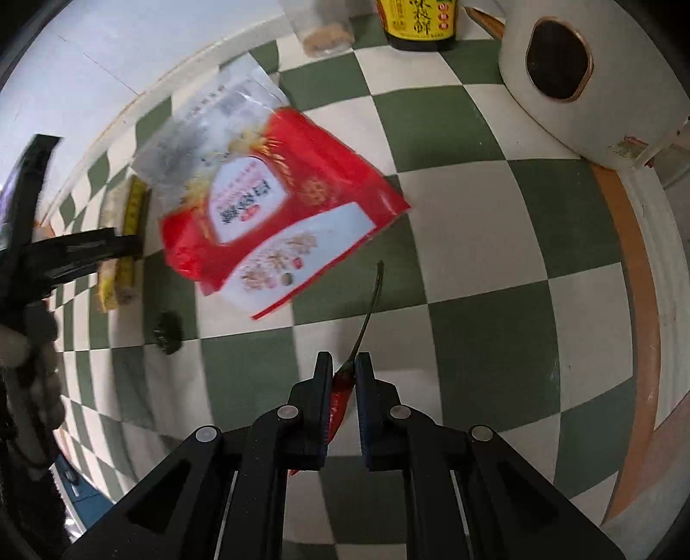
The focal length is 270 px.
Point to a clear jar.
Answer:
[327,30]

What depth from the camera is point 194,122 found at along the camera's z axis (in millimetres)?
177

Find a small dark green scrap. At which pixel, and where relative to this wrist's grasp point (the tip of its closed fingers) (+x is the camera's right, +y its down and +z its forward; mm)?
(166,327), offset (-133, -11, 36)

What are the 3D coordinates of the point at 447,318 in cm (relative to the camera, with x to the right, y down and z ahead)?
(5.1, 1.3, 12.3)

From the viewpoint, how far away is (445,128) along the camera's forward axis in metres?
0.134

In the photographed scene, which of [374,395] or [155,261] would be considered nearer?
[374,395]

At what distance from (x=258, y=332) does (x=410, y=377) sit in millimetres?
87

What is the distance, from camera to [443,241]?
0.128 metres

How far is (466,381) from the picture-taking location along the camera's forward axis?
0.116m

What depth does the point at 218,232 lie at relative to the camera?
6.34 inches

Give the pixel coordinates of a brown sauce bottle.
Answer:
(418, 21)

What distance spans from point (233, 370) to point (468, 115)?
0.730ft

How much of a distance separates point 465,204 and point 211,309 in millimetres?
165

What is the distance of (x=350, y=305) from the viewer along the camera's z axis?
0.135 meters

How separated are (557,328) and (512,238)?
55mm

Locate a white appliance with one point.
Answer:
(594,77)

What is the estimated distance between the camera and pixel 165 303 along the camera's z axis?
16.9cm

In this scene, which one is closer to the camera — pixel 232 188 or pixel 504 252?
pixel 504 252

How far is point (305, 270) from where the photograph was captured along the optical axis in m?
0.144

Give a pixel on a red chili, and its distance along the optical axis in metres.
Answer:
[340, 396], 0.120 metres

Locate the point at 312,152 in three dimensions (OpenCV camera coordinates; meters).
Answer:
(-0.020, -0.090, 0.153)

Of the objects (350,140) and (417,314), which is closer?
(417,314)
